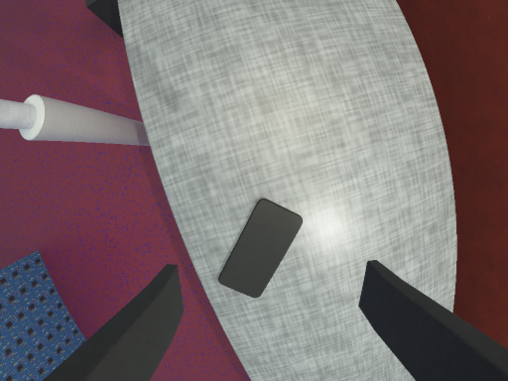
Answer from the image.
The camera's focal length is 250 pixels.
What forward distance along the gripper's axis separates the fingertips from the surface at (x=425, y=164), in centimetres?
I'd say 28.5 cm.
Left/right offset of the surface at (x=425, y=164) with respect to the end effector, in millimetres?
From here, 304 mm to the right.
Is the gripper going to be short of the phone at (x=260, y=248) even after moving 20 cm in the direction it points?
yes
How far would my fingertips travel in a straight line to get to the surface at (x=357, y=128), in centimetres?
approx 34.1 cm
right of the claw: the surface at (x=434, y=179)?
yes
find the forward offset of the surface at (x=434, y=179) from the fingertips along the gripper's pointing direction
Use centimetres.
28.5 cm forward.
